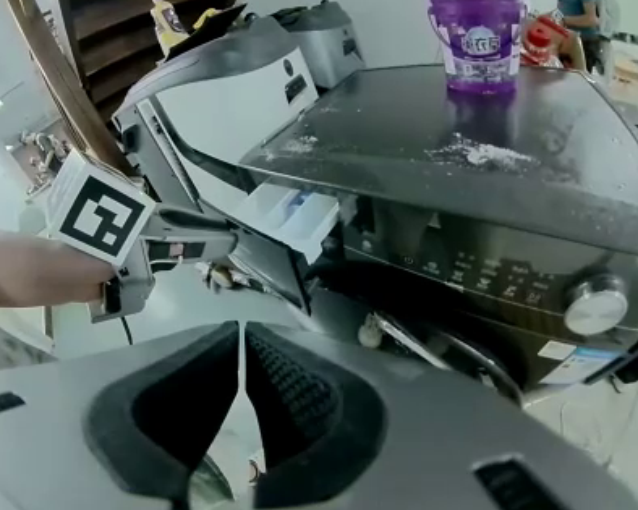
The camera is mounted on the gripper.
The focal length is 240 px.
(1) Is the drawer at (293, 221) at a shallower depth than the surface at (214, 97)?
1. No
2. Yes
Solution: 2
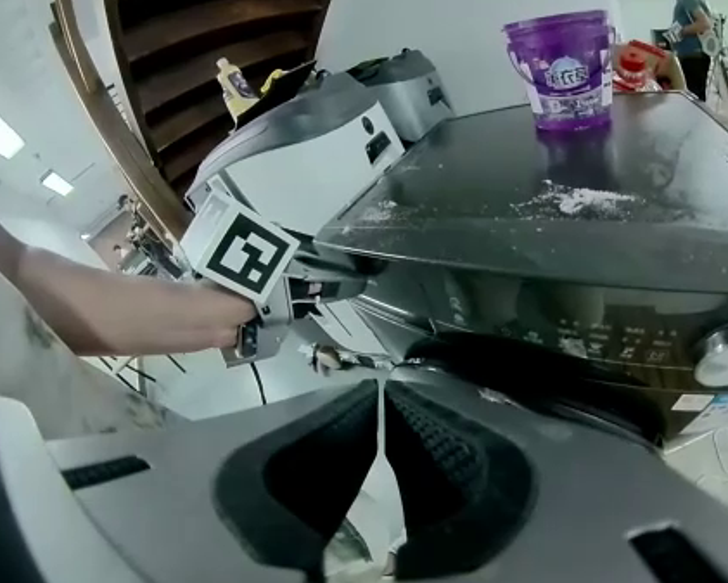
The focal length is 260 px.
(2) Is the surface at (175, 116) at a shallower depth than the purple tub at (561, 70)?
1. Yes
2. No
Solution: 2
